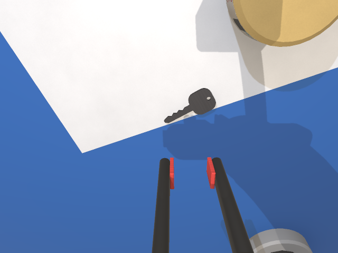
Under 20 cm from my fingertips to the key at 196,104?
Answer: Yes.
